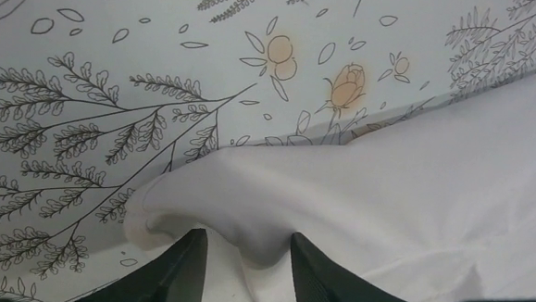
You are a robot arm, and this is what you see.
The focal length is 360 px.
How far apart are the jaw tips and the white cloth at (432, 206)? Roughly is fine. Right now, the white cloth at (432, 206) is 129 mm from the gripper tips.
